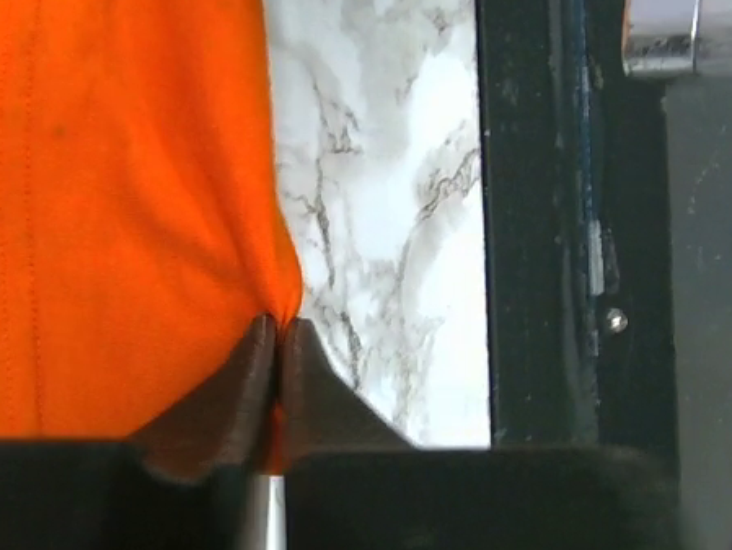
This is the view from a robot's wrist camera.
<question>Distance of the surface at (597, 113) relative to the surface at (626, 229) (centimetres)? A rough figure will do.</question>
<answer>~6 centimetres</answer>
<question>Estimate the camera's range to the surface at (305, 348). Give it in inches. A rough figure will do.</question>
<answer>The surface at (305, 348) sits about 5 inches away.</answer>
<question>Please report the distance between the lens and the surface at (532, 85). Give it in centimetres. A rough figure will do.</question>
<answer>Maybe 30 centimetres.</answer>
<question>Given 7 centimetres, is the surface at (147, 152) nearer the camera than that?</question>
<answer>No.</answer>
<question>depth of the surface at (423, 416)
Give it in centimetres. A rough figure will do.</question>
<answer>26 centimetres.</answer>
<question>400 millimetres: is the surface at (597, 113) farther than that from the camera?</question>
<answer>No.</answer>
